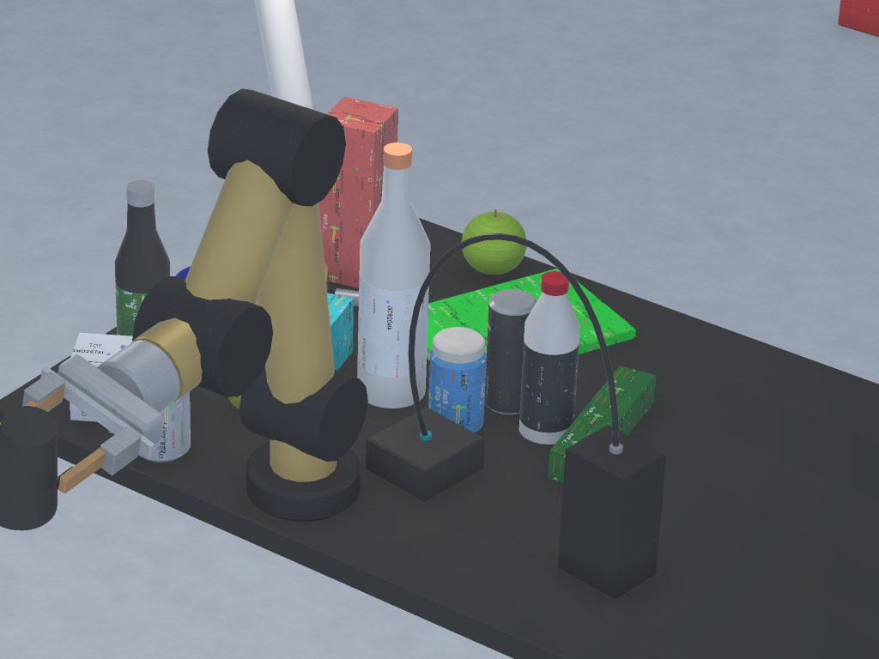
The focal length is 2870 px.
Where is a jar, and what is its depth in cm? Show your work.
Position in the image: (458, 377)
Edge pixels: (455, 422), (459, 327)
Span in the image = √((459 - 455)² + (422 - 327)²) = 95 px
Physical span ≈ 10.3 cm
Distance = focal length × physical span / span in the image = 2870 × 10.3 / 95 = 311.2 cm
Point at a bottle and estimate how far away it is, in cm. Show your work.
Position in the image: (549, 363)
Edge pixels: (522, 356), (577, 359)
Span in the image = √((577 - 522)² + (359 - 356)²) = 55 px
Physical span ≈ 5.9 cm
Distance = focal length × physical span / span in the image = 2870 × 5.9 / 55 = 307.9 cm
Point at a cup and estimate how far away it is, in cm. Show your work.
Position in the image: (27, 468)
Edge pixels: (28, 406), (28, 529)
Span in the image = 529 - 406 = 123 px
Physical span ≈ 11.4 cm
Distance = focal length × physical span / span in the image = 2870 × 11.4 / 123 = 266.0 cm
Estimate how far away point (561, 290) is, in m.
3.028
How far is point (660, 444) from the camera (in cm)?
311.4
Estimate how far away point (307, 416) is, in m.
2.906
